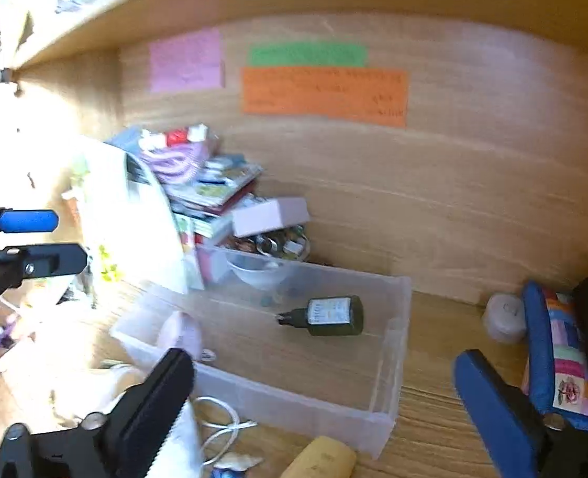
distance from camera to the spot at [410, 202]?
36.6 cm
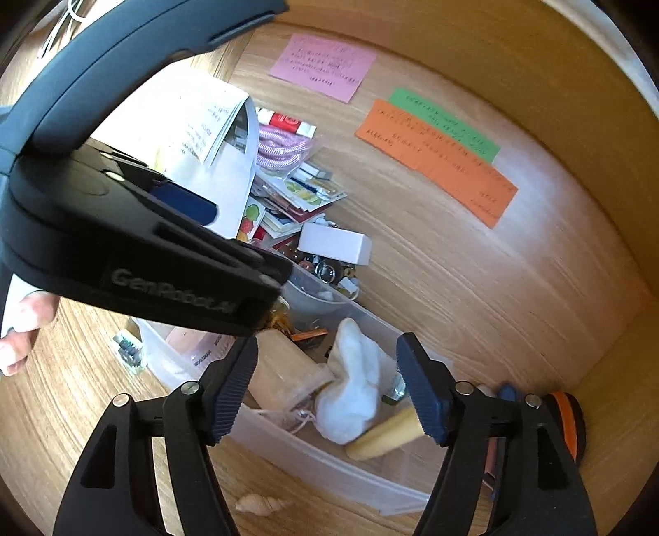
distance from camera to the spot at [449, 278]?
30.5 cm
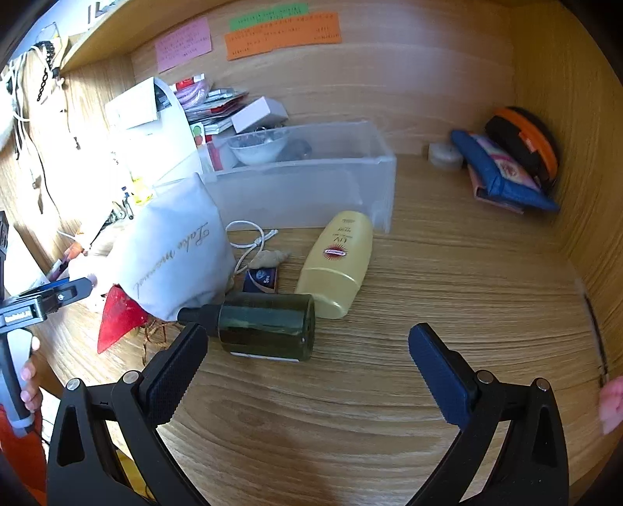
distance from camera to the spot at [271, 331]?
12.7 cm
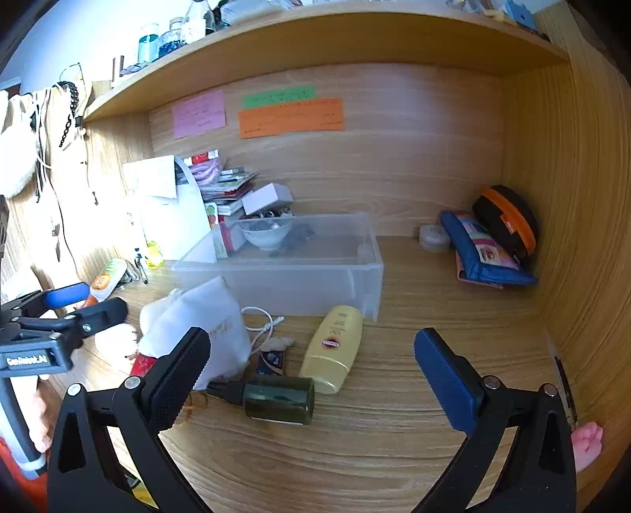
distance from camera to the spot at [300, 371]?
20.9 cm
